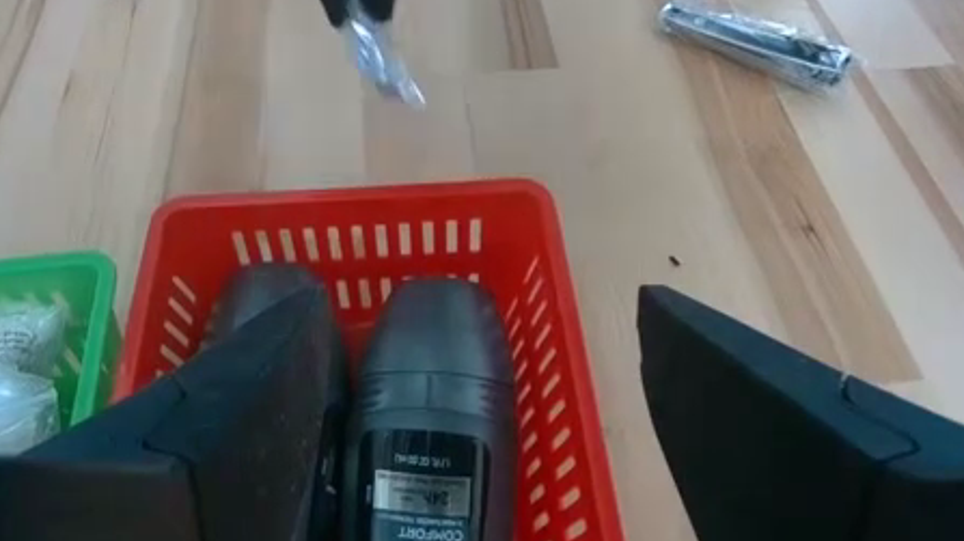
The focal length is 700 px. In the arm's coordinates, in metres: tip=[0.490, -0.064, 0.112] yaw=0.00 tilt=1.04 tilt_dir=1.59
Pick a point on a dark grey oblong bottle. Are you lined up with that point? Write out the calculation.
Dark grey oblong bottle: pixel (434, 425)
Where the gripper would land if lowered straight down: (488, 474)
Offset right in the image ≈ -0.013 m
Offset up in the image ≈ 0.010 m
Image right, in the arm's axes = (cos(yaw), sin(yaw)) = (cos(0.00), sin(0.00)) = (1.000, 0.000)
Image up, in the arm's axes = (-sin(yaw), cos(yaw)) = (0.000, 1.000)
Move = offset right × image right + offset up × image up = -0.013 × (1.000, 0.000) + 0.010 × (0.000, 1.000) = (-0.013, 0.010) m
Target = tip + move = (0.490, -0.064) + (-0.013, 0.010) = (0.477, -0.054) m
Length of the move = √((-0.013)² + 0.010²) = 0.016 m
Lined up (within 0.02 m)? 0.016 < 0.02, so yes
